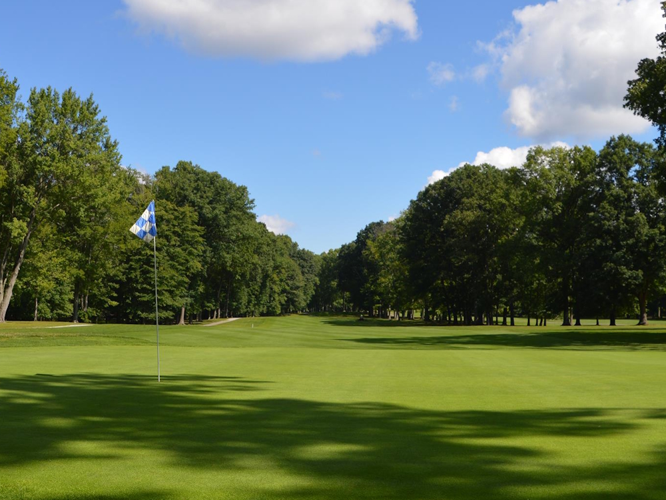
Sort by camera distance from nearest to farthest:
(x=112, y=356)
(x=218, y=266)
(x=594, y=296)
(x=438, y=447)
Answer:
1. (x=438, y=447)
2. (x=112, y=356)
3. (x=594, y=296)
4. (x=218, y=266)

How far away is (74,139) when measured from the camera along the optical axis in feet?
146

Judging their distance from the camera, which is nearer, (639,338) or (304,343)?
(304,343)

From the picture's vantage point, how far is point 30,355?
19.6m

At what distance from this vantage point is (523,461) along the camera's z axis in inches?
241

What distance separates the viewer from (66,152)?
4446 cm

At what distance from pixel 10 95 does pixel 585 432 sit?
49.7 metres

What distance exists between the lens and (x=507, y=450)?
660 cm

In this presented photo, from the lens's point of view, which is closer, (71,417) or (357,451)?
(357,451)

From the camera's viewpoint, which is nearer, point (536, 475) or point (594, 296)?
point (536, 475)

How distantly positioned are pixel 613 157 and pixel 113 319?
6017cm

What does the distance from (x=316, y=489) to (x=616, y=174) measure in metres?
64.4

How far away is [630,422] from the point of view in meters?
8.46

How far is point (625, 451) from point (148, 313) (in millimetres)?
61308

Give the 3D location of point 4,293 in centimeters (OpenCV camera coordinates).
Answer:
(-2747, 360, 4590)

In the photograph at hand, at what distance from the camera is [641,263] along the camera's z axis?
188 ft

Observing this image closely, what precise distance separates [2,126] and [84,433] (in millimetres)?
43772

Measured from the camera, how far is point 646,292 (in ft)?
200

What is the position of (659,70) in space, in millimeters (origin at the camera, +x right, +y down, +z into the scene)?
(16855, -9308, 31091)

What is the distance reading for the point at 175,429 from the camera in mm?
7462

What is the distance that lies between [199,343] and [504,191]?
162 ft

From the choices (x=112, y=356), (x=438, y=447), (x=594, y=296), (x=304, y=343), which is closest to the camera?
(x=438, y=447)

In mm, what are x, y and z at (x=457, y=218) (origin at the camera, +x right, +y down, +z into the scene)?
(14088, -3615, 66842)
